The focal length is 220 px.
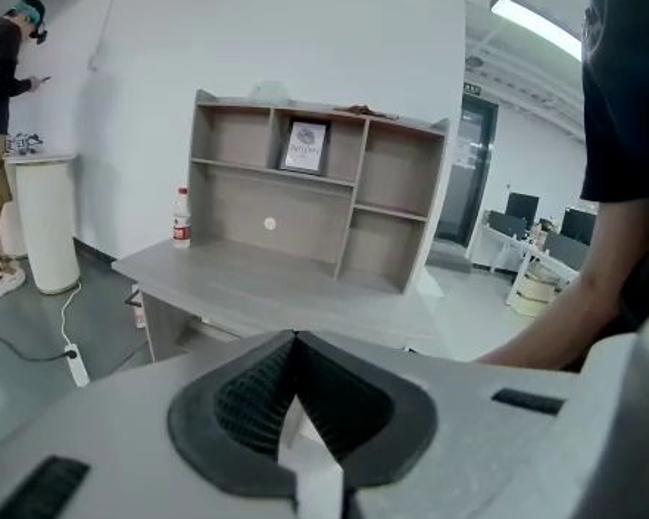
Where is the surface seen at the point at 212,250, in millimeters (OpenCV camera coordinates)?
(-414, -25, 760)

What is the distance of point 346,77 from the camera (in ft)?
2.057

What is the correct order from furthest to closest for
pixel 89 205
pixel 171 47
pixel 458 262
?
pixel 458 262 > pixel 89 205 > pixel 171 47

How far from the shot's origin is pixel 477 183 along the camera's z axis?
10.679 ft

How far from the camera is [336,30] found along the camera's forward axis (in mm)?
551

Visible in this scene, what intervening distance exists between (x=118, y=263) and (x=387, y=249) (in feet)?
3.065

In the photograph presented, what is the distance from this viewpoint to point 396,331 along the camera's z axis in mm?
582

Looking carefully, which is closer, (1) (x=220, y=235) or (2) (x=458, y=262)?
(1) (x=220, y=235)

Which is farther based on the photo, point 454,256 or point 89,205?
point 454,256

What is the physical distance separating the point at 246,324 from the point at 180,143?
81.1 cm

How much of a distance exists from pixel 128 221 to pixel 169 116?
617 millimetres

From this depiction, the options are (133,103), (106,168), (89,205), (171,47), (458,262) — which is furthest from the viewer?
(458,262)

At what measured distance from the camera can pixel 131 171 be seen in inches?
31.24

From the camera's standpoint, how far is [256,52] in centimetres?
58.9

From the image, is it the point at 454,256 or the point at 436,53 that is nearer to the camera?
the point at 436,53

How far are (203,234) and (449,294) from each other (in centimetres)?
285.7

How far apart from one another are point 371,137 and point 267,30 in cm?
58.9

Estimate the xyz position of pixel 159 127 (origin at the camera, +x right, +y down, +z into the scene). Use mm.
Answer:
(-727, -581, 709)

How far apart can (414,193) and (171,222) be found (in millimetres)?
1055

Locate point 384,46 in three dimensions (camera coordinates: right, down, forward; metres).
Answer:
(0.248, -0.735, 0.571)

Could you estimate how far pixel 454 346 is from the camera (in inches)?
73.54

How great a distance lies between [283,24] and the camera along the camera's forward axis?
1.776 feet

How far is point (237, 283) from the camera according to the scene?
2.029ft
